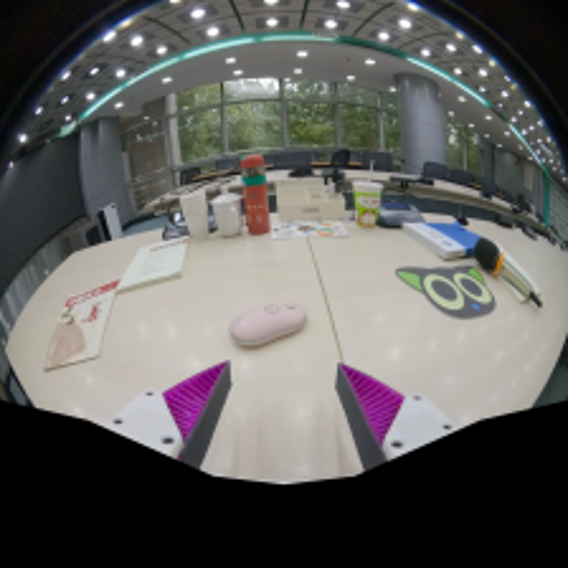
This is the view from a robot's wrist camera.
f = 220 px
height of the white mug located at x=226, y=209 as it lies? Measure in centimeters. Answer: Roughly 11.3 cm
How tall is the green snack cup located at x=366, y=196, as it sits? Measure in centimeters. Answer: Roughly 13.1 cm
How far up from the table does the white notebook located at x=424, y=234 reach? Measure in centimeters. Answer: Roughly 2.7 cm
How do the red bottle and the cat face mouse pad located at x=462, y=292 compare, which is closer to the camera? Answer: The cat face mouse pad
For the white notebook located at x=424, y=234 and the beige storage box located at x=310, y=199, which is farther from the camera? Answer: The beige storage box
